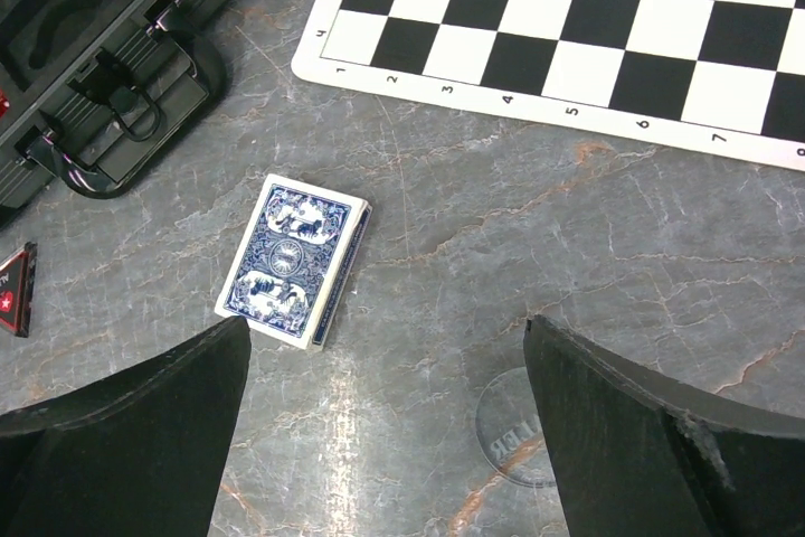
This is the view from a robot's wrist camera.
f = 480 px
<question>Determine the physical width of the blue-backed card deck.</question>
<answer>0.068 metres</answer>
<question>Which object has the greater depth, the blue-backed card deck or the triangular marker?</question>
<answer>The triangular marker</answer>
